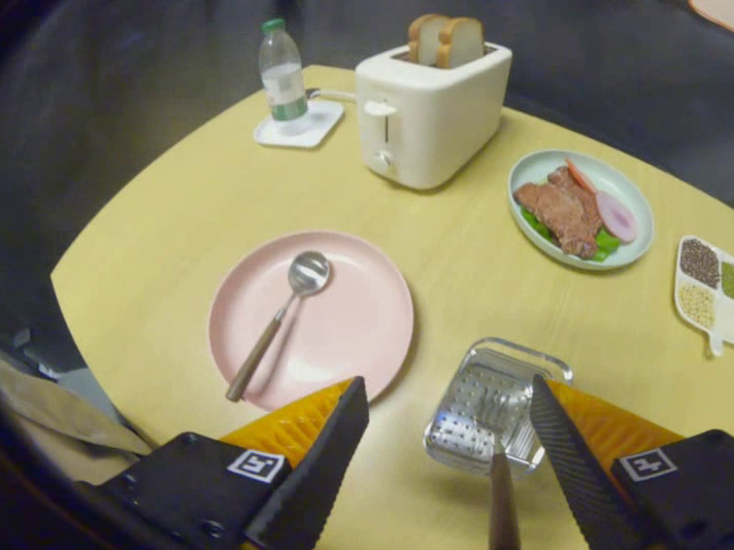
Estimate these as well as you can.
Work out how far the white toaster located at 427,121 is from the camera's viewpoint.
313mm.

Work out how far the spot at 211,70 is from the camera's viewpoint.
762mm.

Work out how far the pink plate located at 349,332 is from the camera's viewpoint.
336mm.

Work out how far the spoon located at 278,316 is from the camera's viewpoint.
328mm.

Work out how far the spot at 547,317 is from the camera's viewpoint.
314mm.

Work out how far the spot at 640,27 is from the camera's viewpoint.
248mm.

